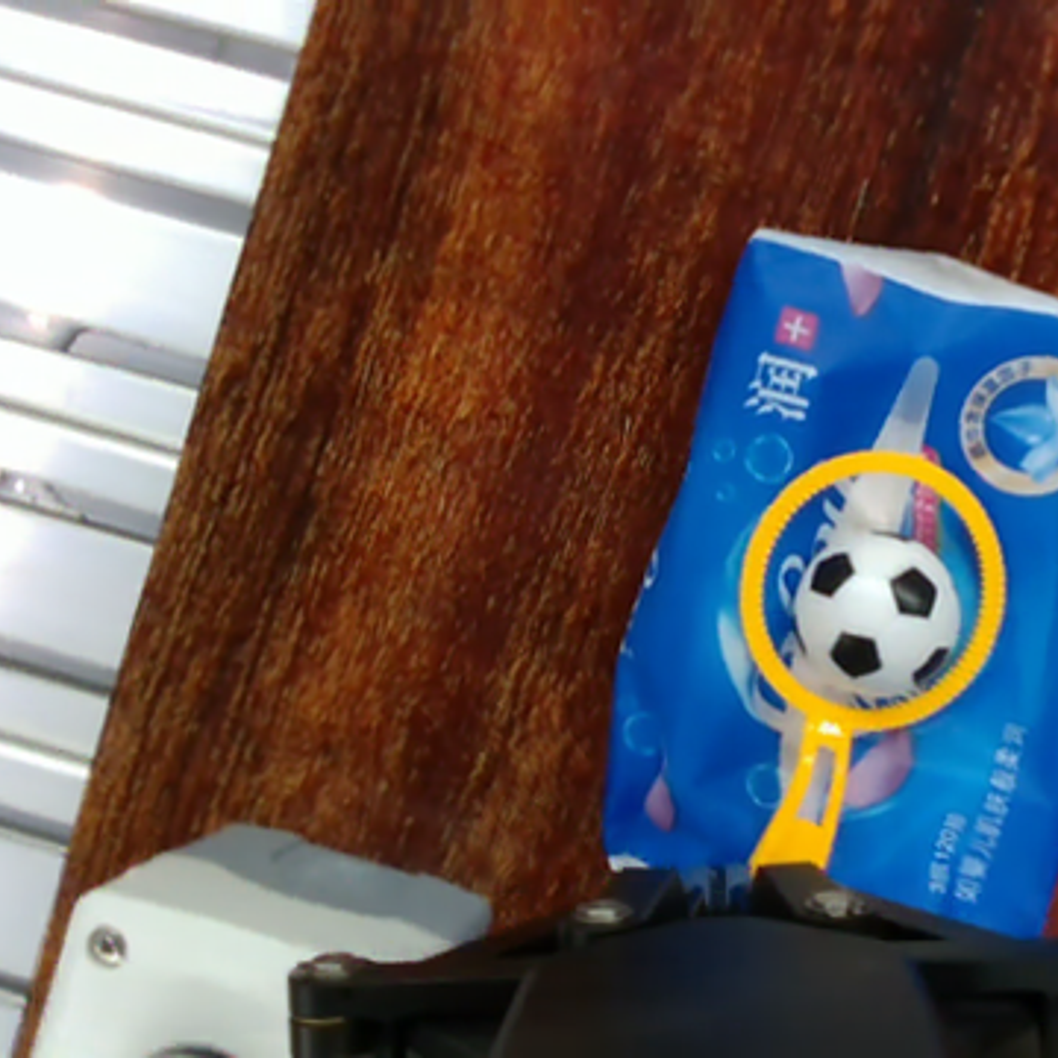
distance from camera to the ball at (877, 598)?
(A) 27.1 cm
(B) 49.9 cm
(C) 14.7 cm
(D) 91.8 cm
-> A
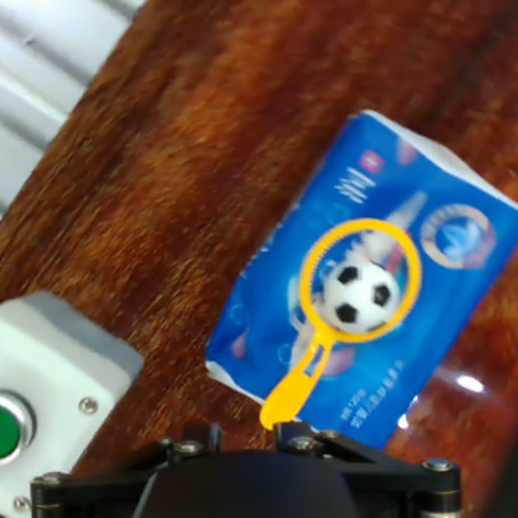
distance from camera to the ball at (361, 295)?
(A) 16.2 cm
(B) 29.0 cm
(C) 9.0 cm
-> B
